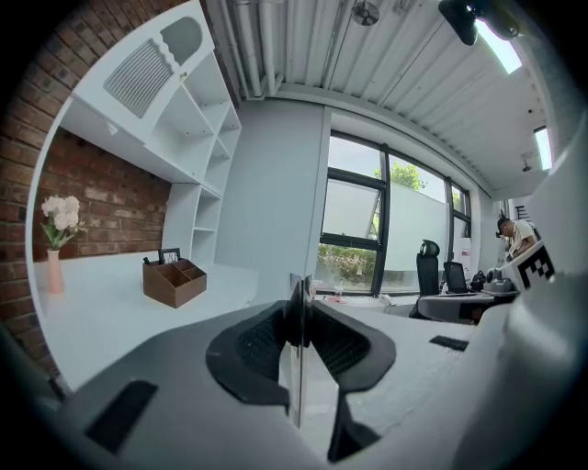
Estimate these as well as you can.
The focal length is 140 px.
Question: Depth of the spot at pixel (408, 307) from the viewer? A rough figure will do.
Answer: 137cm.

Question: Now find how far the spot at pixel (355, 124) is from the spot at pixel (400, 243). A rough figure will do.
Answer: 180cm.

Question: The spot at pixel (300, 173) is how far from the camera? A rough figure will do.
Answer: 133cm.

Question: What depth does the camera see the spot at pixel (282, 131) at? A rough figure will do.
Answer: 132cm.

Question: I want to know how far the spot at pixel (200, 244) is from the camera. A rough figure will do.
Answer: 93cm.

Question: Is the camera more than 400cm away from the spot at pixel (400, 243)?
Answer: No.

